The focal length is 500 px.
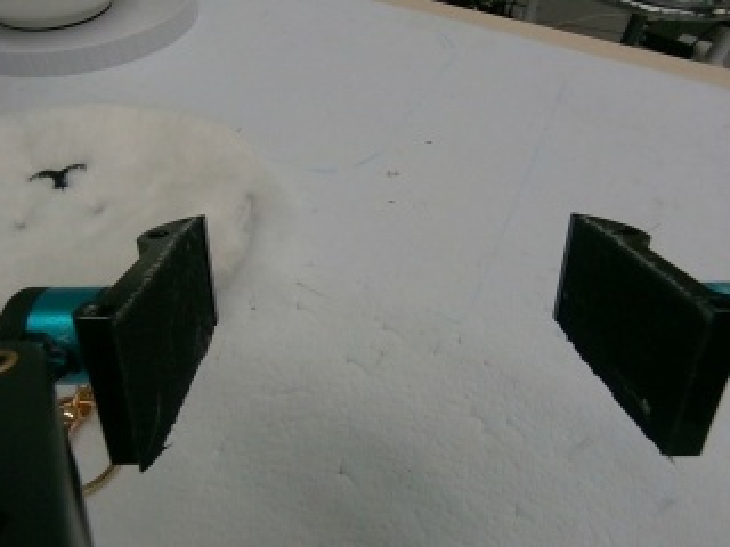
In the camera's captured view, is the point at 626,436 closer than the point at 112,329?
No

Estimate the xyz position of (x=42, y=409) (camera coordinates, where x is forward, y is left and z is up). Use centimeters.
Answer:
(5.7, 3.8, -1.6)

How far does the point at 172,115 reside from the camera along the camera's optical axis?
0.875 ft

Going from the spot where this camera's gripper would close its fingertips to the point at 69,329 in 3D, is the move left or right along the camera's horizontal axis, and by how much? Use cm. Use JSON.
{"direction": "left", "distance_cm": 5.3}

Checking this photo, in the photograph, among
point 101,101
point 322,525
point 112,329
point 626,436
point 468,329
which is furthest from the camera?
point 101,101

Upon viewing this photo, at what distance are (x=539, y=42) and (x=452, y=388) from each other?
0.272 m

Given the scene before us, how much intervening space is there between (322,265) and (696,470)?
0.143 metres

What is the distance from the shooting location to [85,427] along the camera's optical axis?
0.152 metres

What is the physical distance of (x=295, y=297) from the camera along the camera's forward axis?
190mm

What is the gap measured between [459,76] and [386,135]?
0.079 metres

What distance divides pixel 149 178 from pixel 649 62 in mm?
315

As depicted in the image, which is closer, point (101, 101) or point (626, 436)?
point (626, 436)

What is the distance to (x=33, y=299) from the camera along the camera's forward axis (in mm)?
82

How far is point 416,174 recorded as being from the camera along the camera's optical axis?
0.242 metres

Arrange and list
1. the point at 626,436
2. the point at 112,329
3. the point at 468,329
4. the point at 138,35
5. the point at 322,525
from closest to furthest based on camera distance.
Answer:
the point at 112,329 → the point at 322,525 → the point at 626,436 → the point at 468,329 → the point at 138,35

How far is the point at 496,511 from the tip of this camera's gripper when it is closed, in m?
0.077

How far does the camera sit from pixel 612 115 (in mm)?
284

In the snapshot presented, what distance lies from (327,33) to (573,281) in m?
0.292

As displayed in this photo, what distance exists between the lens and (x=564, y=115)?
0.924 ft

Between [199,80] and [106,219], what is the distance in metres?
0.122

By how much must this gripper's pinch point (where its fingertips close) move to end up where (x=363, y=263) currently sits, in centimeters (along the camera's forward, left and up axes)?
(9.1, 0.5, 1.1)

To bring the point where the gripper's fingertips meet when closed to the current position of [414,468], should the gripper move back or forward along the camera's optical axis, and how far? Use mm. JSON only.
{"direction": "forward", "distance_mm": 38}

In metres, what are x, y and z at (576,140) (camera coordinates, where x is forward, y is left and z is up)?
(0.266, -0.111, 0.071)

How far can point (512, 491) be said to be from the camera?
0.148 m

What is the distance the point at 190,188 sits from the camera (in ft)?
0.749

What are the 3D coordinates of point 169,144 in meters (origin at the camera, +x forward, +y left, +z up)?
(0.250, 0.100, 0.066)

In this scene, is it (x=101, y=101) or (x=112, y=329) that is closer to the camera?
(x=112, y=329)
